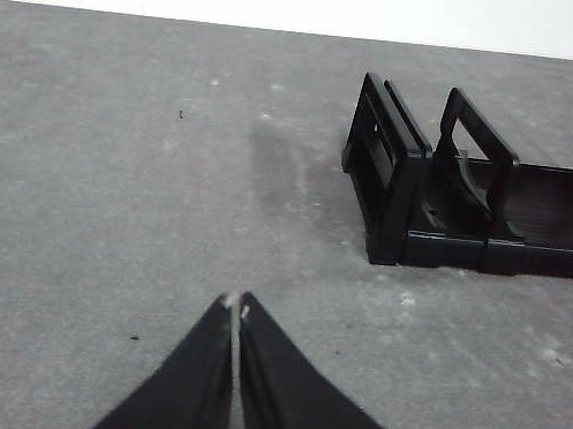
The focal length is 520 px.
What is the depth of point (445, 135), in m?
0.394
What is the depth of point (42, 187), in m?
0.351
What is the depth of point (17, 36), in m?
0.585
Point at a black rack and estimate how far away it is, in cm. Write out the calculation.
Location: (502, 216)
Edge pixels: (464, 268), (478, 111)
Apparent size = sqrt((478 - 464)^2 + (268 - 111)^2) = 158 px
True size: about 10.2 cm
Depth = focal length * true size / apparent size = 520 * 10.2 / 158 = 33.6 cm
